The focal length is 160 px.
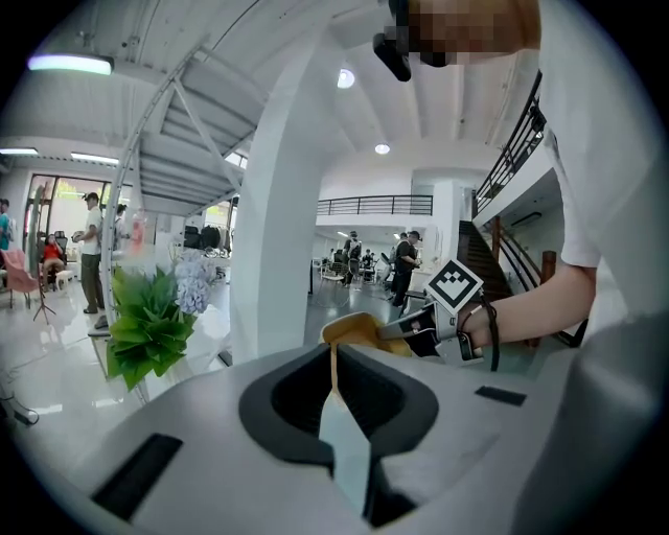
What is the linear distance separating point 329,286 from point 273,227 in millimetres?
3199

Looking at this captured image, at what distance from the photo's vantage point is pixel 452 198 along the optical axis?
1739mm

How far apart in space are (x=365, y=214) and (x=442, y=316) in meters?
5.969

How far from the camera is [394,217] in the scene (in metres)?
5.289

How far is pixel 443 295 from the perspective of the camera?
19.1 cm

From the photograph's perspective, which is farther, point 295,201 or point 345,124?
point 345,124

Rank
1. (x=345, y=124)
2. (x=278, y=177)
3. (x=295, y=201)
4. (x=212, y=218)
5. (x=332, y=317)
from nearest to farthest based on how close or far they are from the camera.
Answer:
1. (x=278, y=177)
2. (x=295, y=201)
3. (x=332, y=317)
4. (x=212, y=218)
5. (x=345, y=124)

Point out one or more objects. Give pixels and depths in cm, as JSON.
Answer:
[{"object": "container", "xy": [355, 332], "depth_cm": 26.9}]

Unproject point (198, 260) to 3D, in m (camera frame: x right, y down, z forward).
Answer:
(-0.200, -0.009, 0.188)

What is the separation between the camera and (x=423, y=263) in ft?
8.829

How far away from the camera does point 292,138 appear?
45.7 centimetres

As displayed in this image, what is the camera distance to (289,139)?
0.448 m

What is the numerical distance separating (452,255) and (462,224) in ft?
11.547

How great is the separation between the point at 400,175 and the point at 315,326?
5.698 m

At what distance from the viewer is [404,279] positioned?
2755 mm

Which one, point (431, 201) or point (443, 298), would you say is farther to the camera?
point (431, 201)

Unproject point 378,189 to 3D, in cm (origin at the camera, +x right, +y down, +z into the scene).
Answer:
(162.2, -286.2, 541.5)

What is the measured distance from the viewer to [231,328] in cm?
55.9
